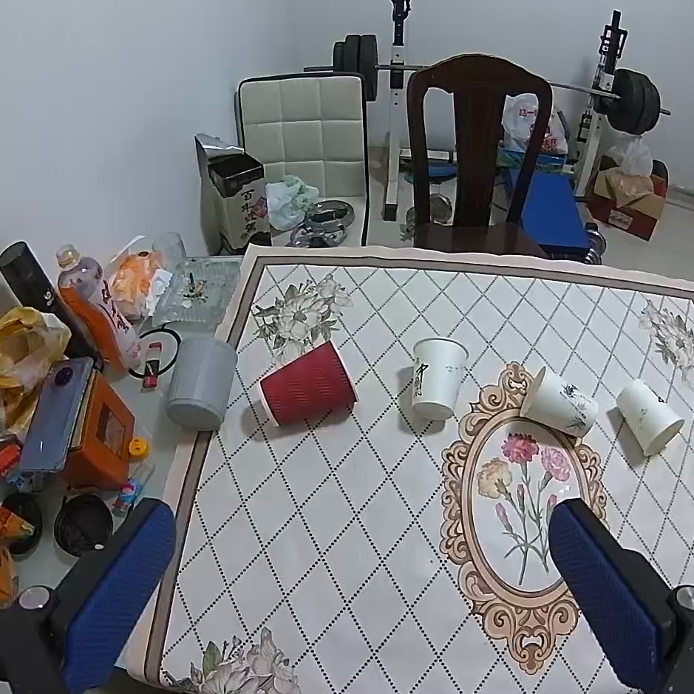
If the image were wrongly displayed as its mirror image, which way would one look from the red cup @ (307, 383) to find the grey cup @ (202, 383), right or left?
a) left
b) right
b
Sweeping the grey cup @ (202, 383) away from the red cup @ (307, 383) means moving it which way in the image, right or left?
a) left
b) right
a
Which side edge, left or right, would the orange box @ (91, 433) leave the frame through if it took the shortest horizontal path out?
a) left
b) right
a
